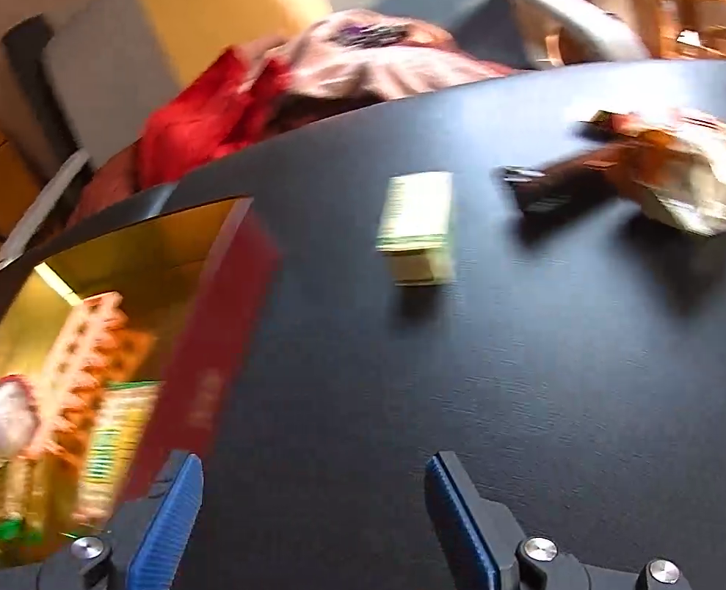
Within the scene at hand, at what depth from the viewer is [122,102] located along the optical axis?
0.94 metres

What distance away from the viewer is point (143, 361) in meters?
0.29

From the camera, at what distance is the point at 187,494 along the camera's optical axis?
0.09m

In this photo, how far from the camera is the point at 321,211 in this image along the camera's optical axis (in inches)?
13.55

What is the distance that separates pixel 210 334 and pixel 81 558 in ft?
0.59

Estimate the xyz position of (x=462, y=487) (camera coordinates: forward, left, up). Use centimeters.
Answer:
(9.2, -2.3, -4.2)

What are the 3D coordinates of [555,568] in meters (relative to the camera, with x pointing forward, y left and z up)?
(0.066, -0.037, -0.048)

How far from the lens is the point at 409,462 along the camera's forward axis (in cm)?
19.2

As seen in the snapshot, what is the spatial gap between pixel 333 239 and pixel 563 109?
0.763 ft

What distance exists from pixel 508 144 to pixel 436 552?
290 millimetres

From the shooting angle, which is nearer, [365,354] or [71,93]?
[365,354]

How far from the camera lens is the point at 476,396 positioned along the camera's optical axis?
0.668 feet

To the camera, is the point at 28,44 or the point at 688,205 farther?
the point at 28,44

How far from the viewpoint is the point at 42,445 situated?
22.8 cm

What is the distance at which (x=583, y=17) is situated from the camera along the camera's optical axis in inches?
19.48

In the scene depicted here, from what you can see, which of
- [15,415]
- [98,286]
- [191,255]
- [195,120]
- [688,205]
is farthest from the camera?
[195,120]

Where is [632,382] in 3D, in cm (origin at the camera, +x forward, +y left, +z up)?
(18.1, -12.7, -3.7)

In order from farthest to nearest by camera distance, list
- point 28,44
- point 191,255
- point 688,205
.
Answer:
point 28,44
point 191,255
point 688,205

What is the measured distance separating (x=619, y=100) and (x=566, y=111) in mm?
58

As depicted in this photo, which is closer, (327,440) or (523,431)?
(523,431)

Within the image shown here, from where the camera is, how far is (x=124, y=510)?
76 millimetres

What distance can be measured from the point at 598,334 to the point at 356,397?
0.13 meters

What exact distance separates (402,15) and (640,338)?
0.85 m
